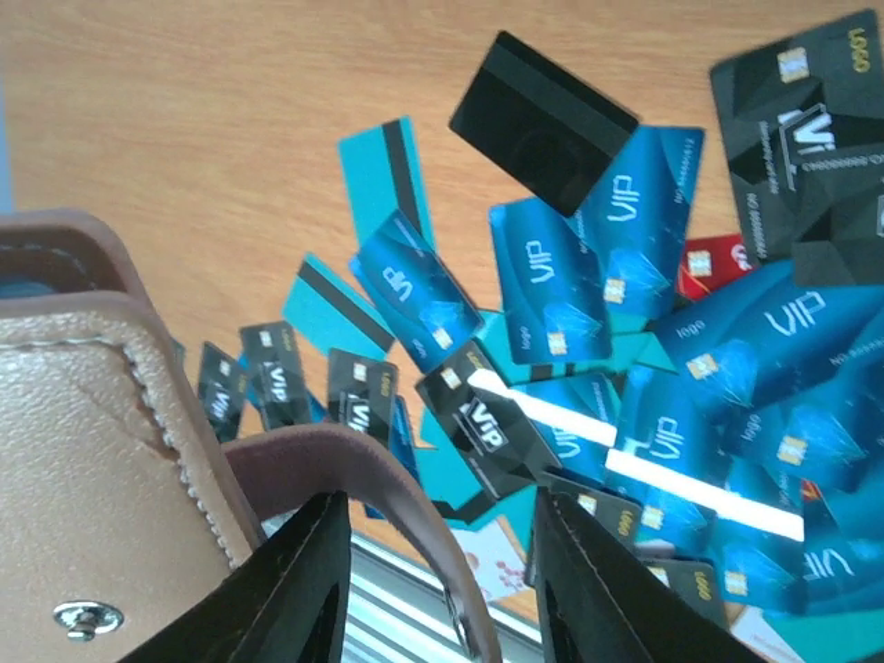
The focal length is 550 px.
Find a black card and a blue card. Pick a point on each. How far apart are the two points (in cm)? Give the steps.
Black card: at (554, 131), depth ≈ 26.1 cm
Blue card: at (428, 311), depth ≈ 31.7 cm
Difference across the image ≈ 10.5 cm
Depth difference = 31.7 - 26.1 = 5.6 cm
Distance = sqrt(difference across the image^2 + depth difference^2) = sqrt(10.5^2 + 5.6^2) = 11.9 cm
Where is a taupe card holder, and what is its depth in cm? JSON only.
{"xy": [130, 511], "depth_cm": 6.3}
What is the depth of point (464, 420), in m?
0.32
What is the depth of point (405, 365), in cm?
33.5
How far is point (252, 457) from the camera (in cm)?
8.4
